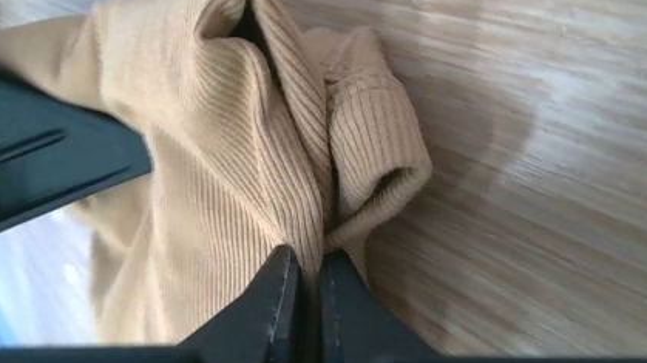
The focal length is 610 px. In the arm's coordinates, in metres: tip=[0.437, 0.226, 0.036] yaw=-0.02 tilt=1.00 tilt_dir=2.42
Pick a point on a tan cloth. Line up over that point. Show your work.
Tan cloth: at (283, 139)
Spot straight below the gripper: (371, 237)
Offset right in the image: about 0.002 m
Offset up in the image: about 0.032 m
Image right, in the arm's axes = (cos(yaw), sin(yaw)) = (cos(-0.02), sin(-0.02)) = (1.000, -0.020)
Image up, in the arm's axes = (-sin(yaw), cos(yaw)) = (0.020, 1.000)
Move = offset right * image right + offset up * image up = 0.002 * (1.000, -0.020) + 0.032 * (0.020, 1.000) = (0.003, 0.032) m
New position = tip + move = (0.437, 0.226) + (0.003, 0.032) = (0.440, 0.258) m
Length of the move = sqrt(0.003^2 + 0.032^2) = 0.032 m
Already lined up (within 0.02 m)? 0.032 >= 0.02, so no
